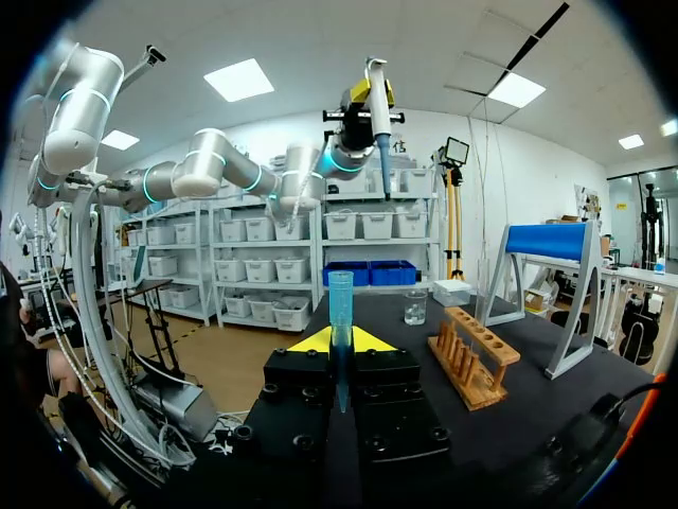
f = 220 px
Q1. Looking at this photo, what's the depth of the spot at pixel 285,134? (in metres) Tell me briefly.
A1. The depth is 2.54 m.

Q2. Distance of the spot at pixel 260,296 from the lens? (in metres) Tell me briefly.
A2. 2.36 m from the camera.

Q3. Checking: how far is the spot at pixel 495,248 from the spot at pixel 285,134? (in metres) Tell me briefly.
A3. Looks like 3.11 m.

